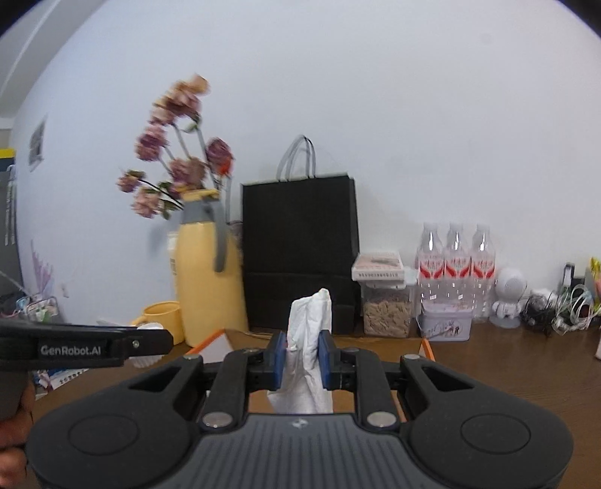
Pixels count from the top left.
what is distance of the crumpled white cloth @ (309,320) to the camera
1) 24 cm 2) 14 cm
2
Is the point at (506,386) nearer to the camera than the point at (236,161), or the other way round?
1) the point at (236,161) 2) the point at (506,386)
2
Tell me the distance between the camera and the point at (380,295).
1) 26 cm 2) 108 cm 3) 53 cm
3
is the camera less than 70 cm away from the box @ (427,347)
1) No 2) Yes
2
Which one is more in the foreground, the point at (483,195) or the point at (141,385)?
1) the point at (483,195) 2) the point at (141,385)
2
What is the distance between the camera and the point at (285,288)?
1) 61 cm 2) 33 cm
1
